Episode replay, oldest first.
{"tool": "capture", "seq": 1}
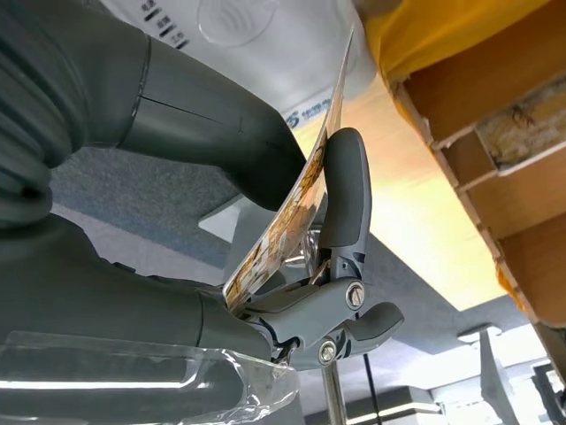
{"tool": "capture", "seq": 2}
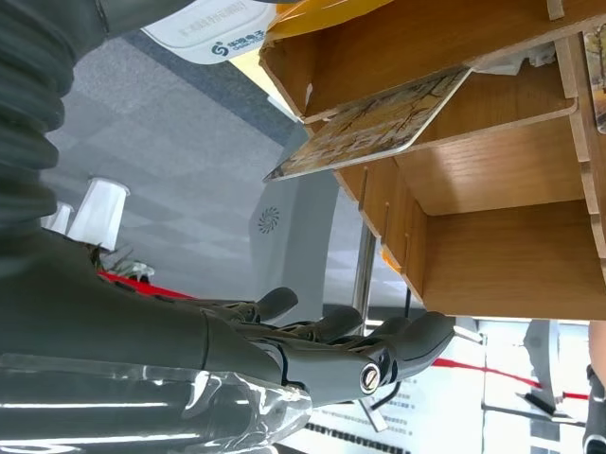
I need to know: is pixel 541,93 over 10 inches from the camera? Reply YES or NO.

NO

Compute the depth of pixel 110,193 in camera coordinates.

110.8 inches

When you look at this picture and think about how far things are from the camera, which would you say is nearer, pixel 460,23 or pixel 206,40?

pixel 460,23

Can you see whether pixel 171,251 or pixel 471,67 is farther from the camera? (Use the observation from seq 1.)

pixel 171,251

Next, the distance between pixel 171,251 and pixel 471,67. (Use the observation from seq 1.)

67.0 inches

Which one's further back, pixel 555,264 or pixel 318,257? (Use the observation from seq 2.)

pixel 318,257

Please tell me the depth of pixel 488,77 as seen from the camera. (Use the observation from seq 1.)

6.4 inches

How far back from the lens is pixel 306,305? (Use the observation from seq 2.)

50.9 inches

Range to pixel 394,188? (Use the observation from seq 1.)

12.7 inches

